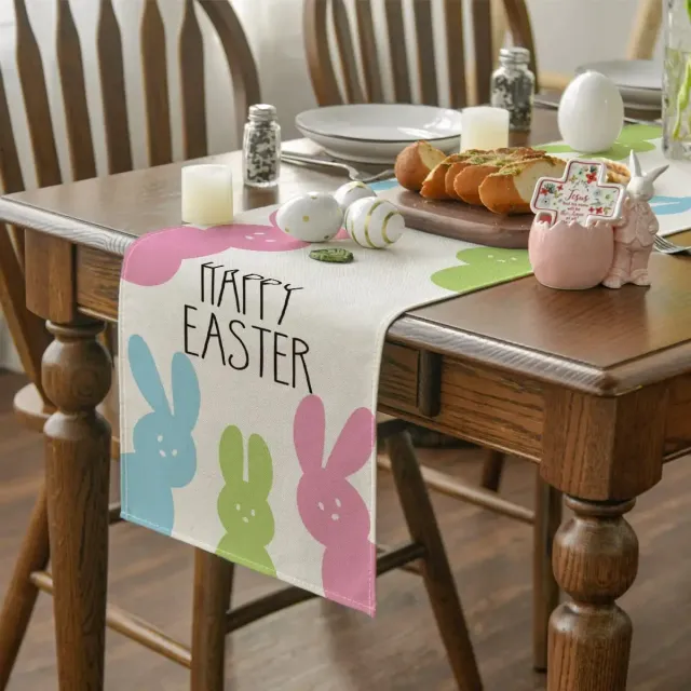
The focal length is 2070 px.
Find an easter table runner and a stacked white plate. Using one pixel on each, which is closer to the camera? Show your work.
Easter table runner: pixel (271, 389), depth ≈ 222.2 cm
Stacked white plate: pixel (379, 130), depth ≈ 294.4 cm
Comparison: 222.2 < 294.4
Closer to the camera: easter table runner
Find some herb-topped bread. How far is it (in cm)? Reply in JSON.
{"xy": [484, 176], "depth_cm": 240.6}
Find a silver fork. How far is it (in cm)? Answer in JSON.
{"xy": [336, 165], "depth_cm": 273.9}
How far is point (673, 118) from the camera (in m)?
2.779
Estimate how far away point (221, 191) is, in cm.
239.7
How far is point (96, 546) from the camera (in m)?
2.579
